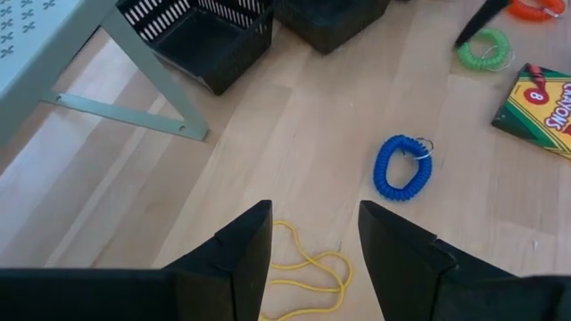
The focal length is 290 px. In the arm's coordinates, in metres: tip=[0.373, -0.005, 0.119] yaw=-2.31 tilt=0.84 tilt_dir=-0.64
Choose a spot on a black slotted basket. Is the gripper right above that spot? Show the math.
Black slotted basket: at (209, 35)
Spot straight below the gripper: (319, 264)
Offset right in the image ≈ -0.118 m
Offset up in the image ≈ 0.262 m
Image right, in the arm's axes = (cos(yaw), sin(yaw)) = (cos(-2.31), sin(-2.31)) = (-0.674, -0.739)
Image up, in the arm's axes = (-sin(yaw), cos(yaw)) = (0.739, -0.674)
Move = offset right × image right + offset up × image up = -0.118 × (-0.674, -0.739) + 0.262 × (0.739, -0.674) = (0.273, -0.089) m
Goal = tip + move = (0.373, -0.005) + (0.273, -0.089) = (0.646, -0.094) m
Length of the move = √(0.273² + (-0.089)²) = 0.287 m
Lined up (within 0.02 m)? 0.287 ≥ 0.02, so no
